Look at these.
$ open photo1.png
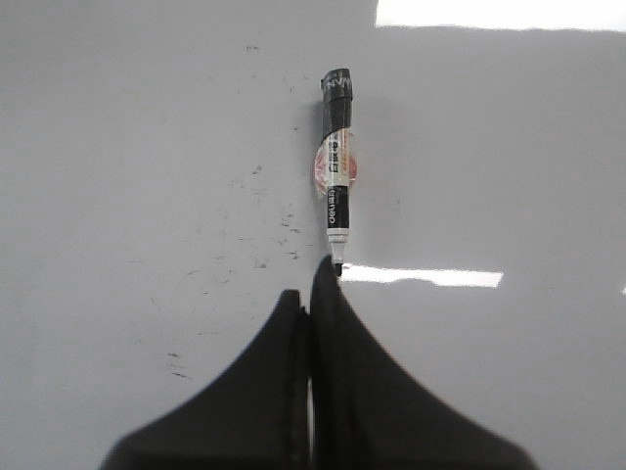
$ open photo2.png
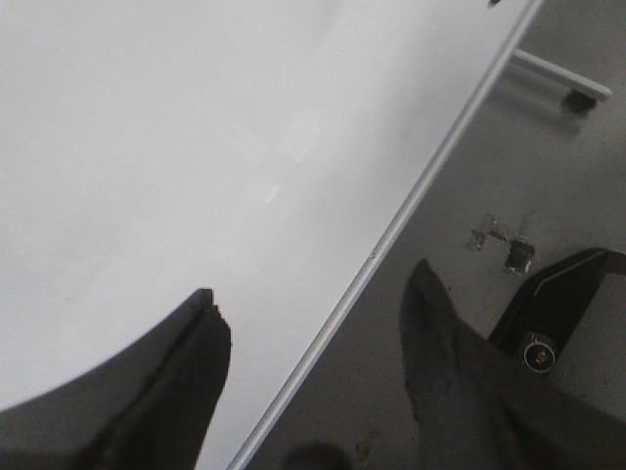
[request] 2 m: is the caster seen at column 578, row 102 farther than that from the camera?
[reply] No
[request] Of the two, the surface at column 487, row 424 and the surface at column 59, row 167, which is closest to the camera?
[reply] The surface at column 487, row 424
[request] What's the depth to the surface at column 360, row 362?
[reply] 1.083 m
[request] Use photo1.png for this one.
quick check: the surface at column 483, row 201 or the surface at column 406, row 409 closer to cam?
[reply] The surface at column 406, row 409
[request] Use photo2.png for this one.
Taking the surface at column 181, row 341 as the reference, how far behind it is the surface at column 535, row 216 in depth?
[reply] 1.010 m
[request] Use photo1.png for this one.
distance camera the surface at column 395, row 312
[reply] 0.324 m
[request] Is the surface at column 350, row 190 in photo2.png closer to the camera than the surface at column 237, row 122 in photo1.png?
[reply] No
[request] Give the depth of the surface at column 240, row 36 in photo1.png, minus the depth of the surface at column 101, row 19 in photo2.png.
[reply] 0.096 m
